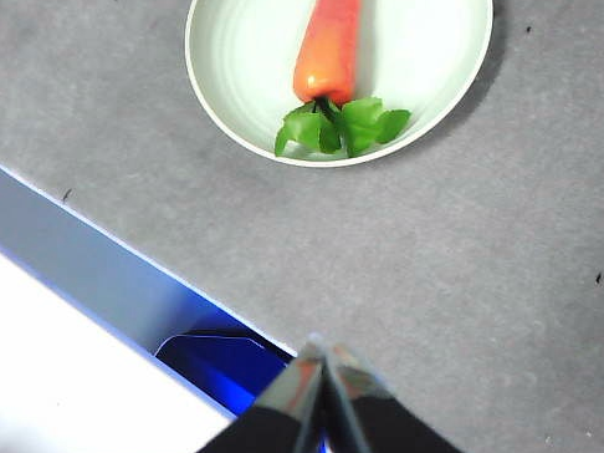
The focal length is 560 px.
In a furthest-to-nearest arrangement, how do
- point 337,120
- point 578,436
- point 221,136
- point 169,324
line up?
point 169,324 → point 221,136 → point 337,120 → point 578,436

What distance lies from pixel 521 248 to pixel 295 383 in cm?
25.5

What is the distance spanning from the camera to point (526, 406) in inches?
11.79

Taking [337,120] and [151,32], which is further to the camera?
[151,32]

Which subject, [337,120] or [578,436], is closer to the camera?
[578,436]

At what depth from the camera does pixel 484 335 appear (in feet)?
1.031

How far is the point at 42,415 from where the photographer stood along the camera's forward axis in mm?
396

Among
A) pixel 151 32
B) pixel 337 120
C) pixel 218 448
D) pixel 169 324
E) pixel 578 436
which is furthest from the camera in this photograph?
pixel 169 324

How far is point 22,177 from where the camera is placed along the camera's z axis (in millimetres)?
405

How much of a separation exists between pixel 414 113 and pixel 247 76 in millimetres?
116

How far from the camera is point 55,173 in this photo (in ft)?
1.318

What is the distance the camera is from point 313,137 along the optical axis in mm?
335

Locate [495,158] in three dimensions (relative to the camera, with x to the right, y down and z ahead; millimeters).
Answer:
(119, -42, 341)

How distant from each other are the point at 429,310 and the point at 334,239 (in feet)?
0.237

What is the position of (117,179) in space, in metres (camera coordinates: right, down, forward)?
(-0.126, -0.032, 0.391)

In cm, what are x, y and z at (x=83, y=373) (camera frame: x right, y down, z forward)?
(-15.3, 10.4, 40.0)

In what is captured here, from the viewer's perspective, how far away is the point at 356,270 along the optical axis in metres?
0.341

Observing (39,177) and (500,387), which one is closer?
(500,387)

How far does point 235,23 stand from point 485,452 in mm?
317

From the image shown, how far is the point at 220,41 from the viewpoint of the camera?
391 mm

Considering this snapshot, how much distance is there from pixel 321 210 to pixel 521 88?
14.7 cm

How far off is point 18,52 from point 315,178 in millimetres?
255

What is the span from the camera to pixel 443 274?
1.079 feet
